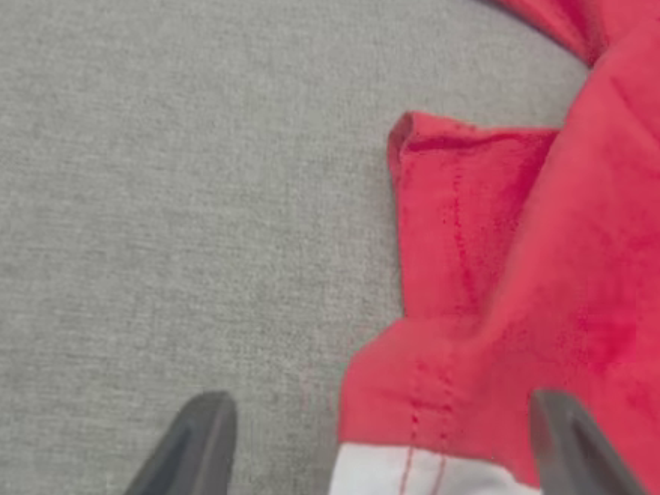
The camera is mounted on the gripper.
The distance from the camera to pixel (484, 235) is 7.2 inches.
In this image, the depth of pixel (101, 97) is roughly 8.5 inches.
From the lens, pixel (466, 382) is about 4.6 inches away.
Pixel (99, 268) sits 6.7 inches from the camera.
